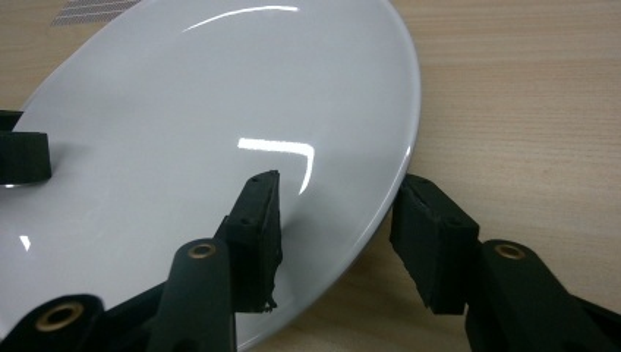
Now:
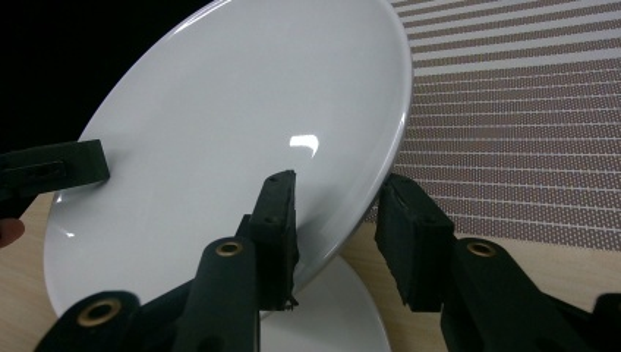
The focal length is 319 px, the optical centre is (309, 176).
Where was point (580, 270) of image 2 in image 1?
out of view
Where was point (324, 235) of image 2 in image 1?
moved
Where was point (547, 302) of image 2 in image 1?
on the gripper
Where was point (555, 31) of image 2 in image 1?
out of view
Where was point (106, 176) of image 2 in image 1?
moved
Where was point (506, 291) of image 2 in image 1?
on the gripper
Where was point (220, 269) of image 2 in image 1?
on the gripper
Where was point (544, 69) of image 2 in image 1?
out of view
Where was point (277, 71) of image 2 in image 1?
out of view
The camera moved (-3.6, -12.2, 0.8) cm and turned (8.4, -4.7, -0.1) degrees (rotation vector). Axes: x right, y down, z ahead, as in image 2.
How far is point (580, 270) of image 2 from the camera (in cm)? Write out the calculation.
Match in image 1: out of view, so can't triangulate
Depth by eye ~ 16.9 cm
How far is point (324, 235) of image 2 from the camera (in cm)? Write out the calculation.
Match in image 1: it moved, so can't triangulate
Depth by eye ~ 9.3 cm
